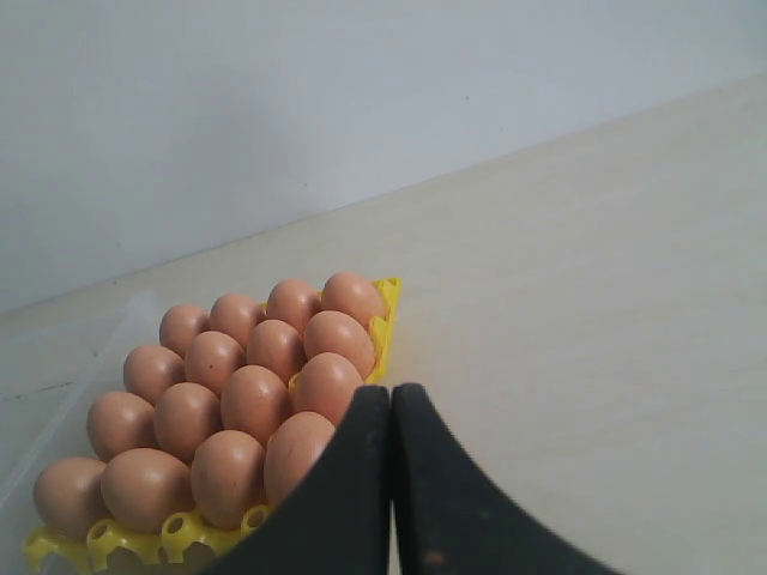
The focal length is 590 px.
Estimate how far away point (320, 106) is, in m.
0.649
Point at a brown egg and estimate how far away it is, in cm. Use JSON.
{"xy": [67, 488], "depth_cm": 33.4}
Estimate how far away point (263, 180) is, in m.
0.695
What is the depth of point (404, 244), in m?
0.585
